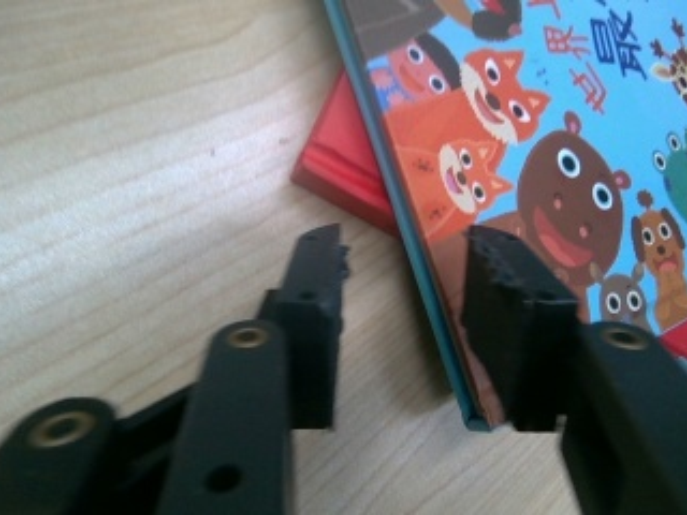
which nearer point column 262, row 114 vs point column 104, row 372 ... Point column 104, row 372.
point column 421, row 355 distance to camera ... 0.13 m.
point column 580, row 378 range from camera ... 0.07 m.
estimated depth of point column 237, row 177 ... 0.12 m.
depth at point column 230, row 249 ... 0.12 m.
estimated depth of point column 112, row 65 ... 0.11 m.
